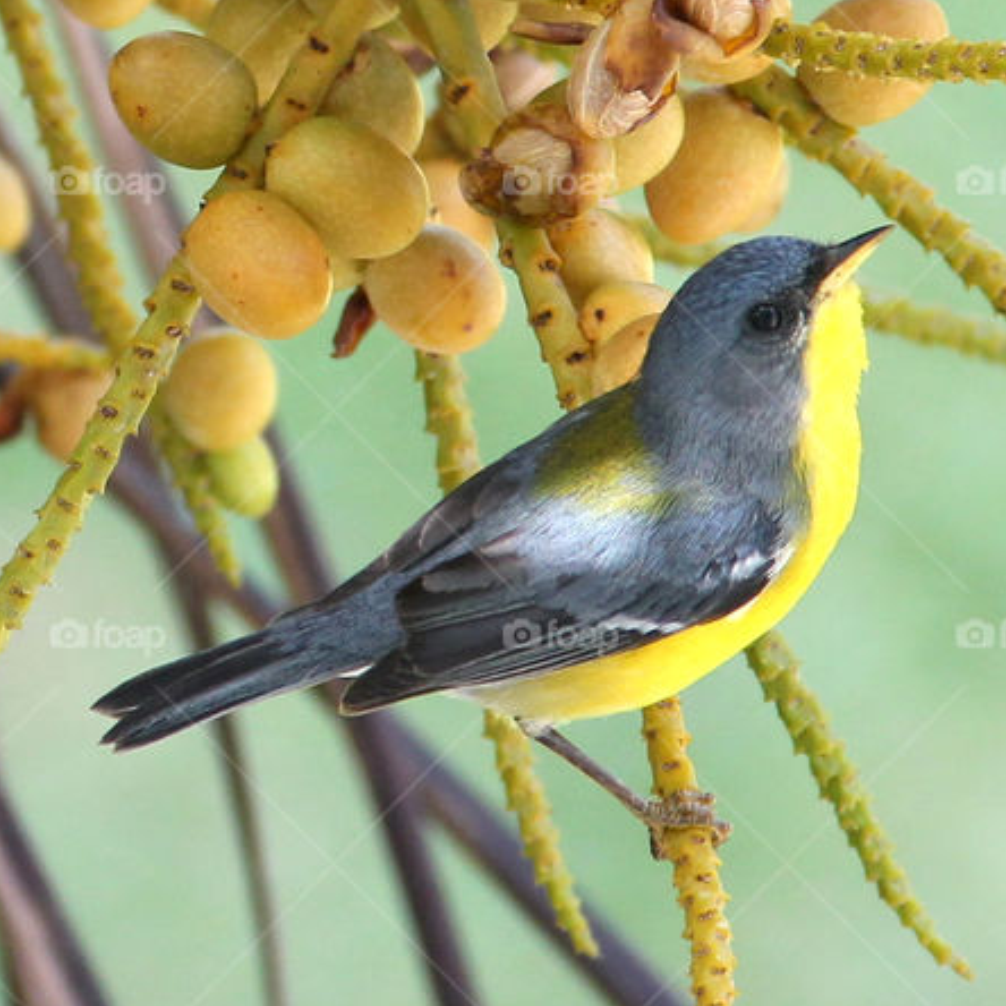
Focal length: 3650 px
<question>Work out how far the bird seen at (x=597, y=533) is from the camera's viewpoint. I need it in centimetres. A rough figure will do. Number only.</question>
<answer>52</answer>
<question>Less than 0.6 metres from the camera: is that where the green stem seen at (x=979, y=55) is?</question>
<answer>yep</answer>
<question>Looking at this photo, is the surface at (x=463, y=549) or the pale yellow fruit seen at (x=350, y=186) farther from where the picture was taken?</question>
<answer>surface at (x=463, y=549)</answer>
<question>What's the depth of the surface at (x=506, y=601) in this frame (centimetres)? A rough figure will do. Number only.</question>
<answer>51</answer>
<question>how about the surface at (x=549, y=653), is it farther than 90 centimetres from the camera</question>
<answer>nope</answer>
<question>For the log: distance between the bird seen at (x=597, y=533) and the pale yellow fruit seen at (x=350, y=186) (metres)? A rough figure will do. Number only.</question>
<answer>0.13</answer>
